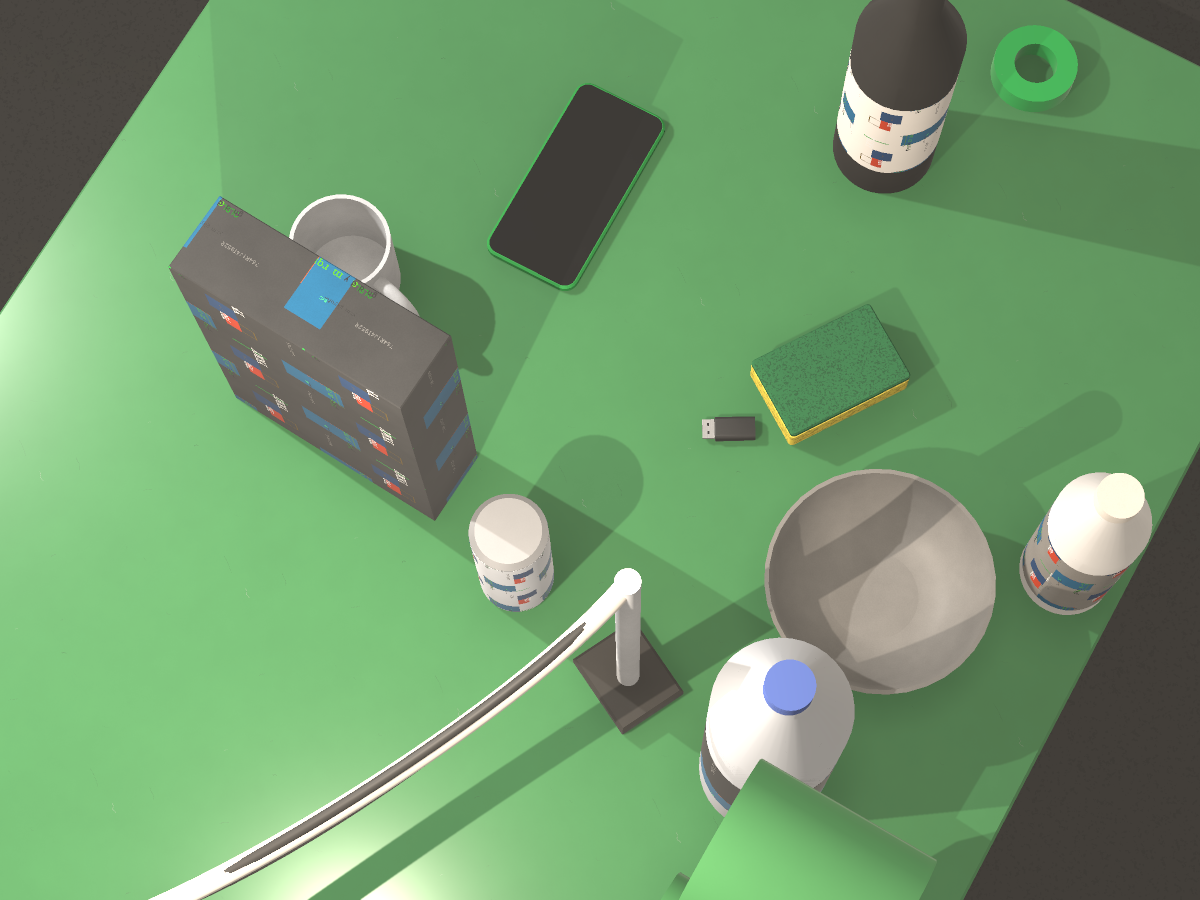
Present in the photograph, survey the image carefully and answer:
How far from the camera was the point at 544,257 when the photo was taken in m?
1.801

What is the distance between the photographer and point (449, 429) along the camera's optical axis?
1.638 meters

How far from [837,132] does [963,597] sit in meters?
0.356

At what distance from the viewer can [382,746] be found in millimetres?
1711

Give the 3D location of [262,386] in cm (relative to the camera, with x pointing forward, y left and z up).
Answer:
(168.5, 23.3, 4.4)

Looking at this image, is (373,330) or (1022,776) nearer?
(373,330)

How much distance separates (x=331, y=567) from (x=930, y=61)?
0.550m

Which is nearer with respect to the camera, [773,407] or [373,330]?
[373,330]

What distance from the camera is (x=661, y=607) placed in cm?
173.6

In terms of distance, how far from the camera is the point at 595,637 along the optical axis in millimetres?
1730

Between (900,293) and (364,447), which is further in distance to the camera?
(900,293)

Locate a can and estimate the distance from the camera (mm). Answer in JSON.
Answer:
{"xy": [512, 552], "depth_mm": 1610}

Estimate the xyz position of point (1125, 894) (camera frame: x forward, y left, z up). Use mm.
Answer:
(2555, -550, -465)

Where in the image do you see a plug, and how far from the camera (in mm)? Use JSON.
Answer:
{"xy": [729, 428], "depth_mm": 1763}

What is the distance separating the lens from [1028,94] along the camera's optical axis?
5.976ft

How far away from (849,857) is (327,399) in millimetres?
499

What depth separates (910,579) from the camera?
1.735m

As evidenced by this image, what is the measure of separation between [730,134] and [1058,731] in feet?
3.329

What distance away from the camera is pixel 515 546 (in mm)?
1611
